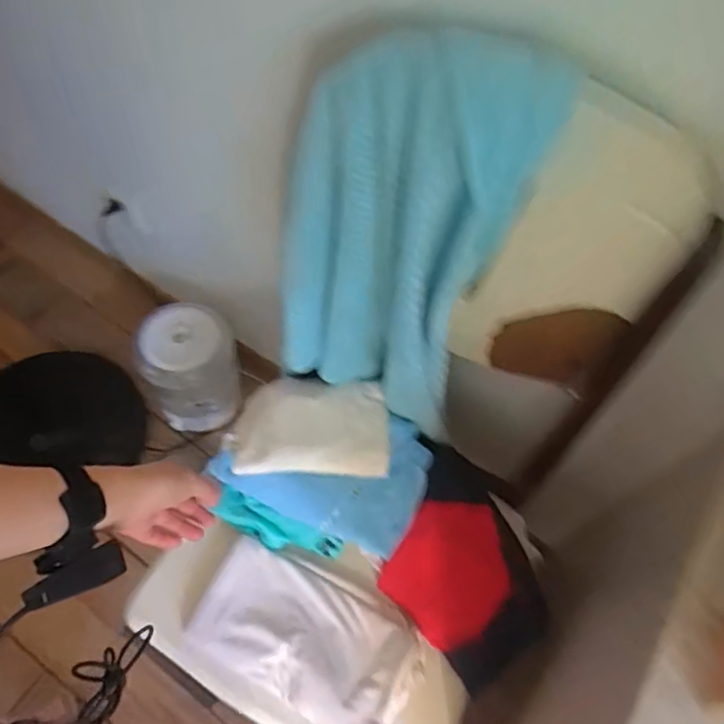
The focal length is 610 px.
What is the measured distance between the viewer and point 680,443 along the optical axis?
2.525ft

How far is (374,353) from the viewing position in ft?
2.540

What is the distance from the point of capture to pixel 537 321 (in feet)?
2.101

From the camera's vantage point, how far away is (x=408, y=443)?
2.668 ft

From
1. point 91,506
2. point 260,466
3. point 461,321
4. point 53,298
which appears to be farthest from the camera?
point 53,298

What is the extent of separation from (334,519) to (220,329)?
1.892 feet

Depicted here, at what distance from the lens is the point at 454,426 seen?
0.950 m

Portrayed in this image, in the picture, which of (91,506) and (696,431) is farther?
(696,431)

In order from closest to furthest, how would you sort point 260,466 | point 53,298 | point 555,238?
1. point 555,238
2. point 260,466
3. point 53,298

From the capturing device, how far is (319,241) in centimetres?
67.0

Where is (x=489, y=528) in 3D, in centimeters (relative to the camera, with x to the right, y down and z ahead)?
(16.1, 21.0, 76.4)

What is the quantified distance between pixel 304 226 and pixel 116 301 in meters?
0.966

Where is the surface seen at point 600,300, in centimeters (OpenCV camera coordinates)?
(22.7, -5.9, 58.0)

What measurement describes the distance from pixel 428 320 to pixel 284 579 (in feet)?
1.276

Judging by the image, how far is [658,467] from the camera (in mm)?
793

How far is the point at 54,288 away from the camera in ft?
5.032

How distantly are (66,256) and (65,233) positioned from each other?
0.260ft

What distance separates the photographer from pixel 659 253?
51.9 cm

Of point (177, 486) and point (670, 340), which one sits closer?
point (177, 486)

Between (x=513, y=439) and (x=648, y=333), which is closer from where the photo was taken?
(x=648, y=333)

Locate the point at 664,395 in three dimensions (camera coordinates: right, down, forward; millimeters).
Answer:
(403, 44, 809)

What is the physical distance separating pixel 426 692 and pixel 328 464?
0.303 meters

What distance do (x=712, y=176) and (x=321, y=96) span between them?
33.0cm
